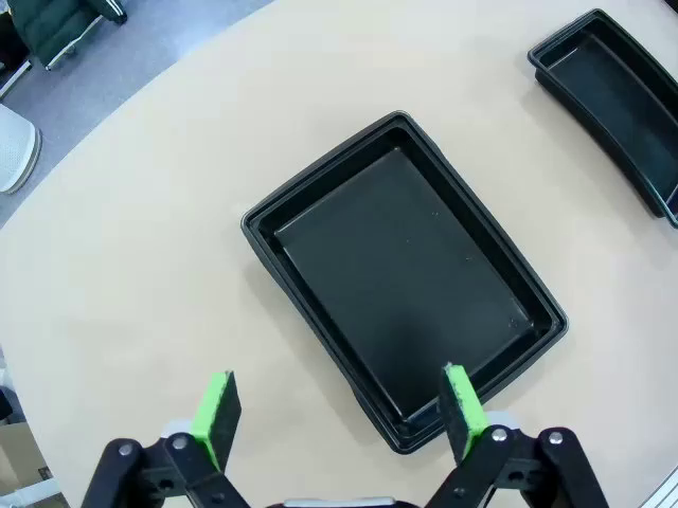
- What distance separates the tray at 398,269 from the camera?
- 0.262 metres
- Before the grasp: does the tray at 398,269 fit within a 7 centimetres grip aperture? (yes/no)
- no
